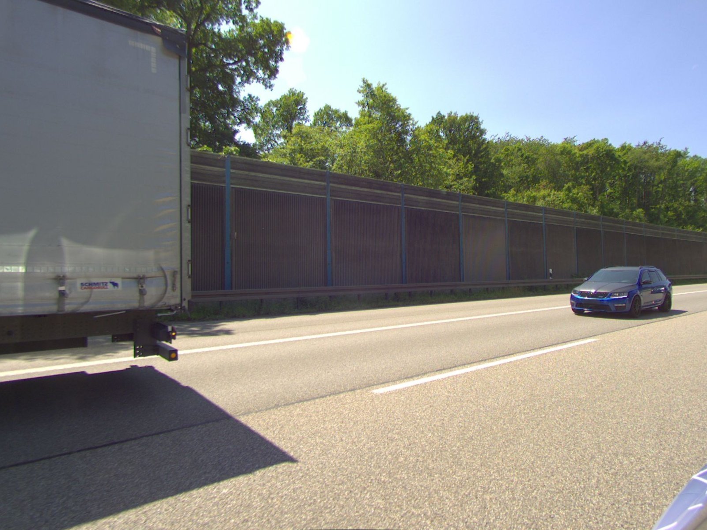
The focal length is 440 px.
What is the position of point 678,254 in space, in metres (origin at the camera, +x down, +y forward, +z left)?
(-0.95, 40.45, -30.00)

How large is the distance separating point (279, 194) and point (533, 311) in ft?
30.4

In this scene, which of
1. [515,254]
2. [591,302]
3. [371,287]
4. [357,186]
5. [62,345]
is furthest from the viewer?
[515,254]

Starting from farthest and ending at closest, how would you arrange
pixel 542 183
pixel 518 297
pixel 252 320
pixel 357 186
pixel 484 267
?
1. pixel 542 183
2. pixel 484 267
3. pixel 518 297
4. pixel 357 186
5. pixel 252 320

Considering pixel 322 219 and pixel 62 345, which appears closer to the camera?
pixel 62 345

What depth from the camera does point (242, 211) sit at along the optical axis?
14550 millimetres

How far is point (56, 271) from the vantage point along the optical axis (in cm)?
419

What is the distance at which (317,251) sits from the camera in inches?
644

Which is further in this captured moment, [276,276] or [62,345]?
[276,276]

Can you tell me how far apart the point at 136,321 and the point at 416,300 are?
1308cm

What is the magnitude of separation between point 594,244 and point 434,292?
17.9m

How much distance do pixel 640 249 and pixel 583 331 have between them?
31.1 metres

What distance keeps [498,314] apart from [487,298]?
6.37 m

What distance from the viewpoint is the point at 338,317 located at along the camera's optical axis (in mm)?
12367

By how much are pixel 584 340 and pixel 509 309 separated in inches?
232

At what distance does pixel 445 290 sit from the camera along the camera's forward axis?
19925 mm

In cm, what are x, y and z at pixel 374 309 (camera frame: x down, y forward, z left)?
(142, 1467, -69)

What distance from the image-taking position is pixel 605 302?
12.7 metres

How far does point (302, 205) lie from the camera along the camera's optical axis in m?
16.0

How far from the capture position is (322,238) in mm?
16540

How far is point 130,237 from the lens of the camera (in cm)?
476

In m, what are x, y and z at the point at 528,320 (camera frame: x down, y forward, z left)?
(1.42, 11.66, -4.65)

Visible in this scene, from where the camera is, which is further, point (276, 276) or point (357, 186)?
point (357, 186)
